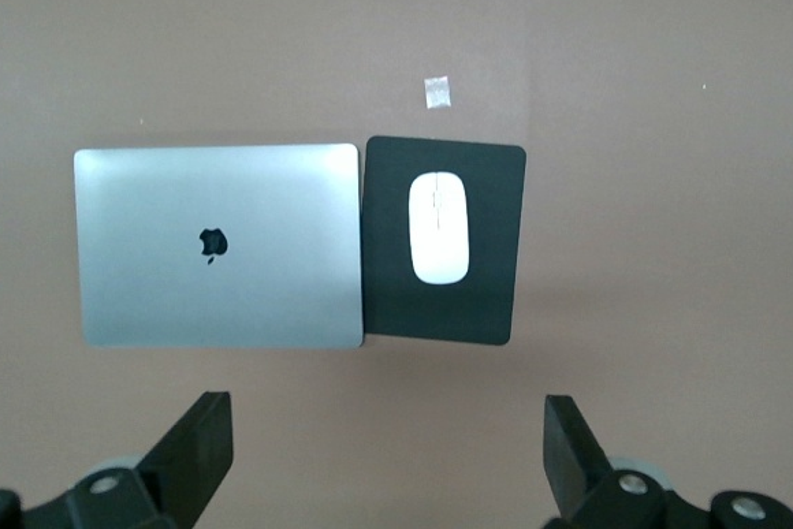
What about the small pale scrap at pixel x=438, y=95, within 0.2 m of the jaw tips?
Nope
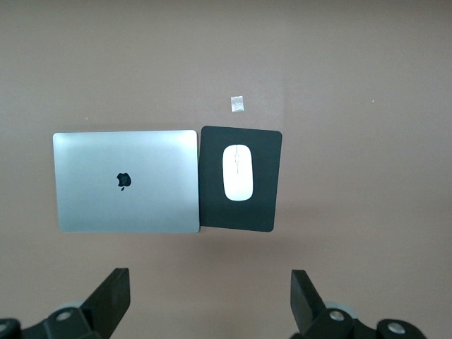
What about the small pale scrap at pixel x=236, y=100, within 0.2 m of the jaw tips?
Nope
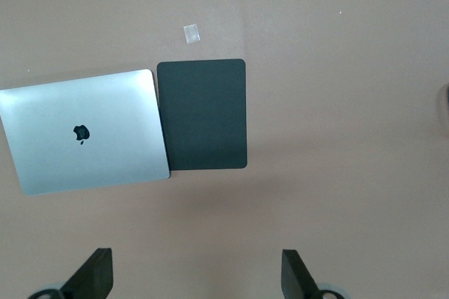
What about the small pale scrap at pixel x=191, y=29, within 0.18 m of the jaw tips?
Nope
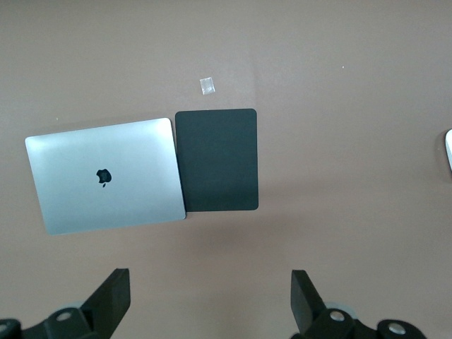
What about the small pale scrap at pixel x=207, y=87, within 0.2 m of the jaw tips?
Nope
